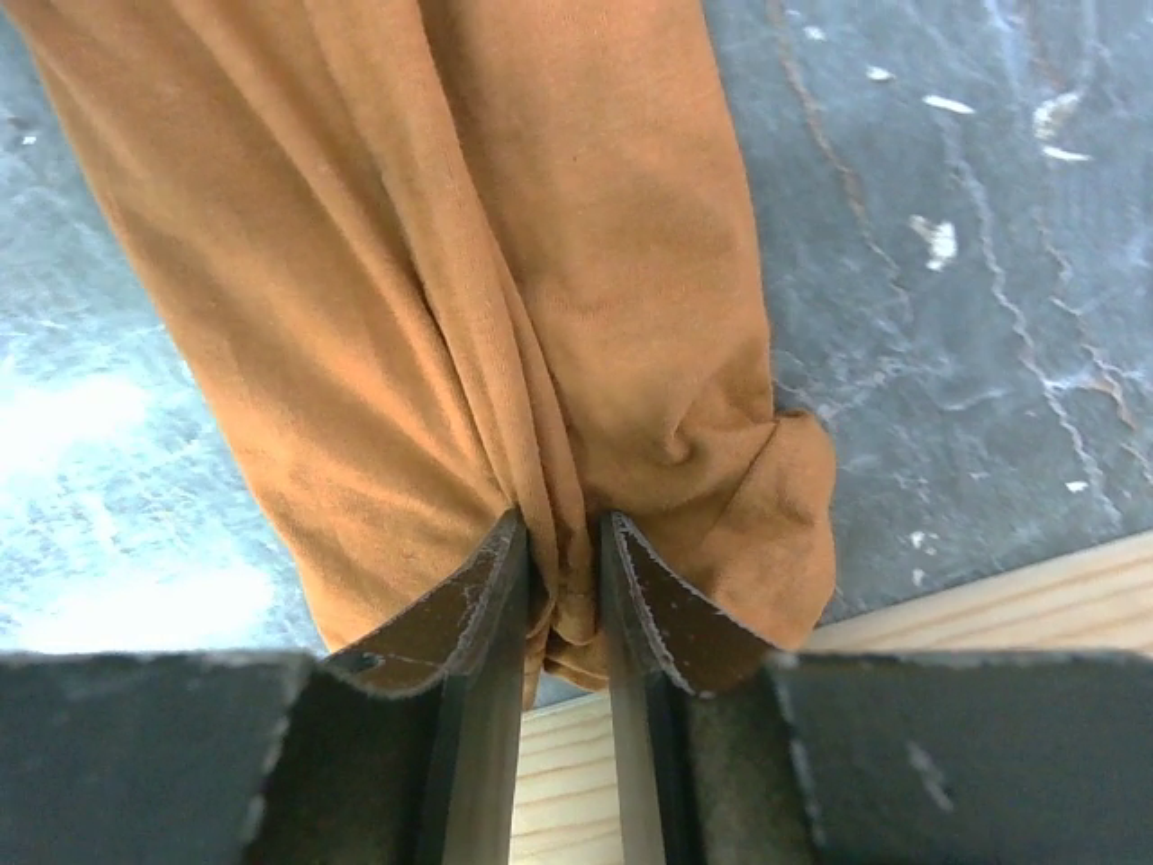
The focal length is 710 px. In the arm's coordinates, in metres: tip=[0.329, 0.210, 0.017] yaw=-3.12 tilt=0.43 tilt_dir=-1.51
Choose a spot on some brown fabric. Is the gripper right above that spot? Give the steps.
Brown fabric: pixel (438, 238)
Going straight down, the gripper lands at: (564, 532)
Offset right in the image ≈ -0.020 m
Offset up in the image ≈ 0.061 m
Image right, in the arm's axes = (cos(yaw), sin(yaw)) = (cos(-3.12), sin(-3.12)) = (-1.000, -0.022)
Image up, in the arm's axes = (-sin(yaw), cos(yaw)) = (0.022, -1.000)
Move = offset right × image right + offset up × image up = -0.020 × (-1.000, -0.022) + 0.061 × (0.022, -1.000) = (0.021, -0.061) m
New position = tip + move = (0.329, 0.210) + (0.021, -0.061) = (0.350, 0.149) m
Length of the move = √(0.021² + (-0.061)²) = 0.065 m
Lined up (within 0.02 m)? 0.065 ≥ 0.02, so no
